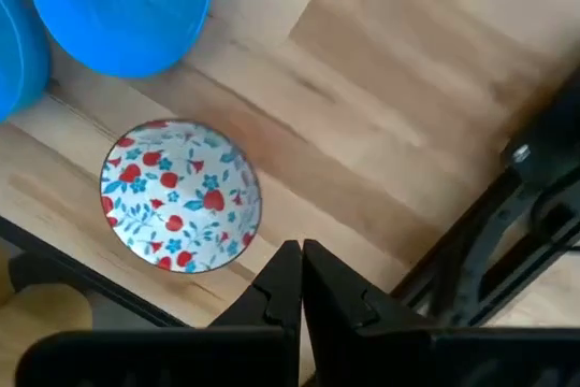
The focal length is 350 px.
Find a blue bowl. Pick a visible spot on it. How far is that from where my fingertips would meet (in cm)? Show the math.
Where the fingertips would meet: at (304, 254), depth ≈ 10.9 cm
Blue bowl: at (129, 37), depth ≈ 26.7 cm
Forward = object depth - fingertip depth = 26.7 - 10.9 = 15.8 cm
Right of the fingertips ≈ -12.0 cm
Down from the fingertips ≈ -14.0 cm
Distance = √(forward² + right² + down²) = √(15.8² + (-12.0)² + (-14.0)²) = 24.3 cm
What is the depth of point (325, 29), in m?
0.261
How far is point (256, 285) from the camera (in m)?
0.073
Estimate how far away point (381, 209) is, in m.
0.302
